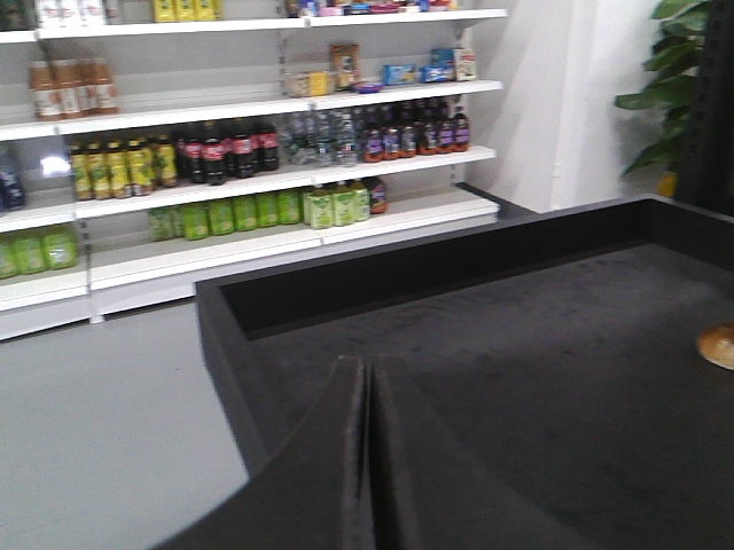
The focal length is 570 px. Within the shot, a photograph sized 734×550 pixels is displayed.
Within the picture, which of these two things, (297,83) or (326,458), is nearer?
(326,458)

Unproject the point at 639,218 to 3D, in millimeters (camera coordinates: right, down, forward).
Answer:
(440, -64, 918)

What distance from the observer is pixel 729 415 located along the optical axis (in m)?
0.533

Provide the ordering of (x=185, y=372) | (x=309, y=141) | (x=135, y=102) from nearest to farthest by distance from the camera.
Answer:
1. (x=185, y=372)
2. (x=135, y=102)
3. (x=309, y=141)

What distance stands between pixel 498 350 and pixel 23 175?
2215 mm

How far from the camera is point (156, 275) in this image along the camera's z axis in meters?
2.161

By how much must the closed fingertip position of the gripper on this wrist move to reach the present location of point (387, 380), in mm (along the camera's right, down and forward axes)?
(4, -8, -17)

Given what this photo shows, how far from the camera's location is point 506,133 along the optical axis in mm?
2828

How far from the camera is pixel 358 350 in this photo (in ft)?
2.151

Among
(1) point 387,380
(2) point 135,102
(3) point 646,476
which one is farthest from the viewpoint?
(2) point 135,102

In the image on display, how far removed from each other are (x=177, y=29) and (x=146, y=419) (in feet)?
4.348

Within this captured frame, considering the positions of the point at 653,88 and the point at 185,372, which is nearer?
the point at 185,372

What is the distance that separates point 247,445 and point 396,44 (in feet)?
8.163

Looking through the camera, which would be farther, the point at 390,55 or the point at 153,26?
the point at 390,55

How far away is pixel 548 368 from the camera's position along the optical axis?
2.014 feet

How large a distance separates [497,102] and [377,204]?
82.6 centimetres

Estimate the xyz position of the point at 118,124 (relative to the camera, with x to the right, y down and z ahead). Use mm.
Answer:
(-869, -474, 2021)

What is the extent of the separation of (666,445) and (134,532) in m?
1.169

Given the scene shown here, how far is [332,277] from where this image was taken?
71.4 cm

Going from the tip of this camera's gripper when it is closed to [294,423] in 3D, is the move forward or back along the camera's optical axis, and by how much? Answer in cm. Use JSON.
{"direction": "forward", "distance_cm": 41.8}

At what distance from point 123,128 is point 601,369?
6.951ft

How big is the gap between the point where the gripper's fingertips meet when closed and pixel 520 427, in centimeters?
44.9

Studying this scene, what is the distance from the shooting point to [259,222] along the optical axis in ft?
8.262

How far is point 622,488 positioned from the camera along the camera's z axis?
456 mm

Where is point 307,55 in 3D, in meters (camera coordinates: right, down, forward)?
(-0.251, -0.894, 2.510)

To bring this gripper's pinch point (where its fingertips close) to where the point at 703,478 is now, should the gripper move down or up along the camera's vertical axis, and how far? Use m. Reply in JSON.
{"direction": "down", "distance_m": 0.149}

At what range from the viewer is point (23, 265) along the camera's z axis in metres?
2.141
